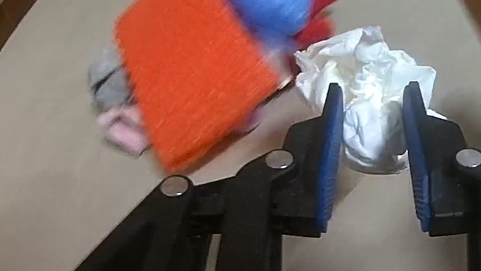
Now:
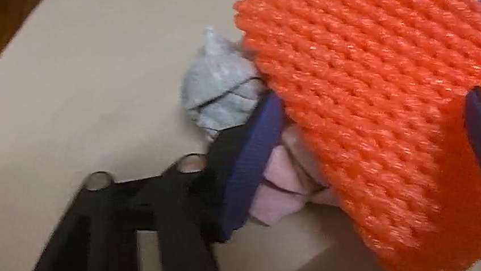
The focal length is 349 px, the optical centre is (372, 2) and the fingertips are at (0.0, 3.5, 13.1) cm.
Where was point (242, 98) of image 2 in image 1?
[116, 80]
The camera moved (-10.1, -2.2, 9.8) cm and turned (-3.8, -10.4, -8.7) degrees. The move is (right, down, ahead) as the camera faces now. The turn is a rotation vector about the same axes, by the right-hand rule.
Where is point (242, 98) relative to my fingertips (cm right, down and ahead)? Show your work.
In image 1: (116, 80)
Lens distortion: too large to triangulate
Estimated depth ≈ 13.7 cm
Right of the camera ≈ -5.5 cm
Down from the camera ≈ 4.1 cm
From the fingertips = (right, down, depth) − fingertips = (-5.5, 4.1, 13.7) − (0.0, 3.5, 13.1) = (-5.5, 0.6, 0.6) cm
Between the fingers? no
